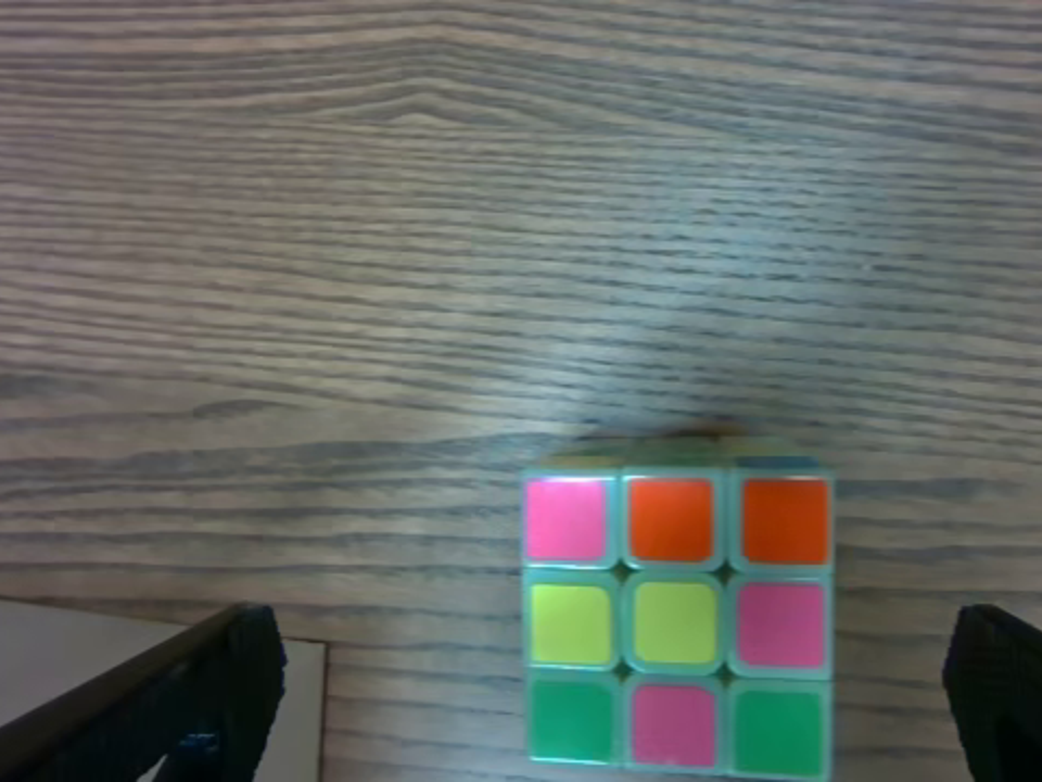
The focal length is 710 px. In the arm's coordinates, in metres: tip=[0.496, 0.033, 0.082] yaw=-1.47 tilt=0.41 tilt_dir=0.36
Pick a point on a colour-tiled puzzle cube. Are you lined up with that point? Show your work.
Colour-tiled puzzle cube: pixel (676, 522)
Spot straight below the gripper: (623, 577)
Gap right in the image ≈ 0.010 m
Gap up in the image ≈ 0.011 m
Image right, in the arm's axes = (cos(yaw), sin(yaw)) = (cos(-1.47), sin(-1.47)) = (0.101, -0.995)
Image up, in the arm's axes = (-sin(yaw), cos(yaw)) = (0.995, 0.101)
Move = gap right × image right + gap up × image up = 0.010 × (0.101, -0.995) + 0.011 × (0.995, 0.101) = (0.012, -0.009) m
New position = tip + move = (0.496, 0.033) + (0.012, -0.009) = (0.508, 0.024) m
Distance to move = √(0.012² + (-0.009)²) = 0.015 m
Lined up (within 0.02 m)? 0.015 < 0.02, so yes
